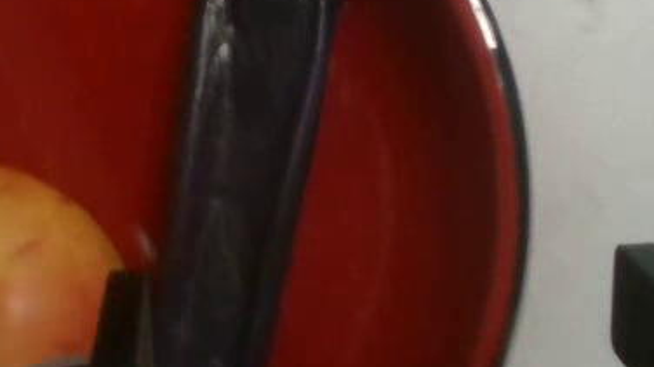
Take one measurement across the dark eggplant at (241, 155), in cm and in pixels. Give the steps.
Physical span ≈ 3.3 cm
Edge pixels: (180, 146), (307, 165)
Span in pixels = √((307 - 180)² + (165 - 146)²) = 128 px
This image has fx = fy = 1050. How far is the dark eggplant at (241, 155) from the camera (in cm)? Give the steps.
Depth = focal length · physical span / span in pixels = 1050 · 3.3 / 128 = 27.1 cm
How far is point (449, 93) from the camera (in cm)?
27.6
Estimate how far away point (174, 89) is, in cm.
30.3
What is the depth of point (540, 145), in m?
0.290
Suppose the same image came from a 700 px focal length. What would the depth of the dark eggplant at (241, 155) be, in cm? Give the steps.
Depth = focal length · physical span / span in pixels = 700 · 3.3 / 128 = 18.0 cm
